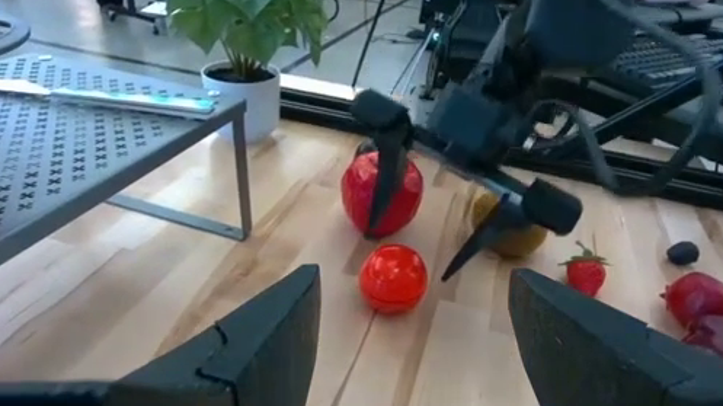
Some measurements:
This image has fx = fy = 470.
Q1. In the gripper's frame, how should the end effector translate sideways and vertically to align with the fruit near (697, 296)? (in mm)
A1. 249mm right; 142mm down.

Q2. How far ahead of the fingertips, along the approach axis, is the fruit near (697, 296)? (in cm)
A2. Around 23.2cm.

